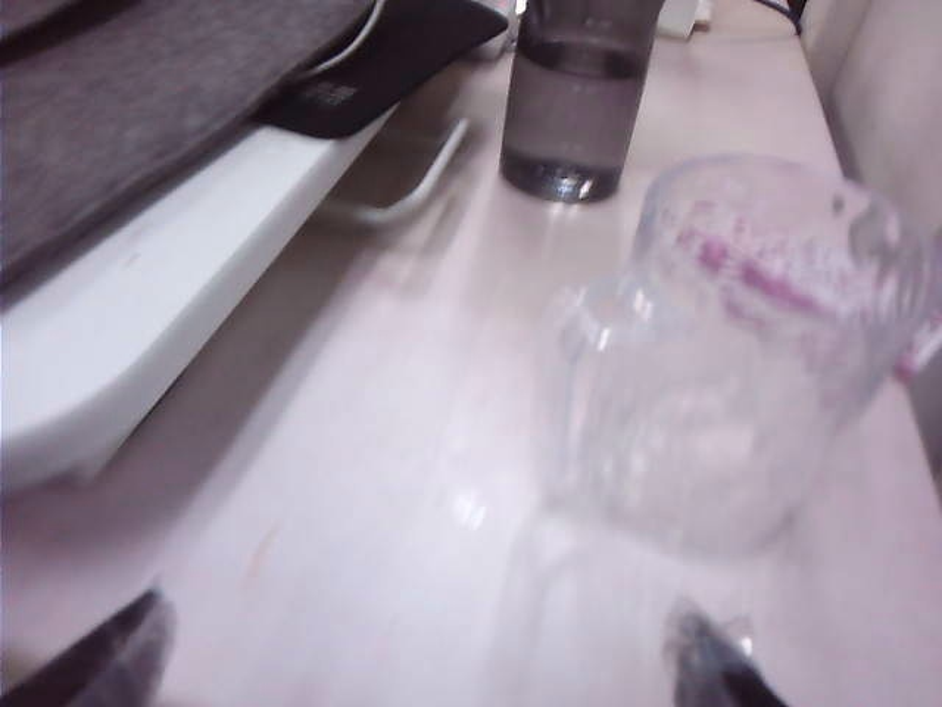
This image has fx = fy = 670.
- in gripper frame, up/down to the dark tumbler? A rough figure will do. Reply in plain English.
- On the wrist cam picture, the dark tumbler is away from where the fingers aim, vertically, by 3 cm up.
- Based on the wrist camera, what up or down move of the end effector aligns it with the grey sleeve? A rough figure will do. Reply in plain English.
- In the gripper's frame, the grey sleeve sits relative to its pointing line, up or down, at 3 cm up.
- Gripper needs to go left or right to reach the grey sleeve? Reply in plain English.
- To center on the grey sleeve, the arm must translate left.
- Horizontal alignment with the dark tumbler requires moving which way, left or right? Reply in plain English.
- To line up with the dark tumbler, the gripper must shift right.
- How far should the end effector advance along its axis to be level with the grey sleeve? A rough figure will do. Reply in plain English.
- For the fingertips to be even with the grey sleeve, the arm must advance 19 cm.
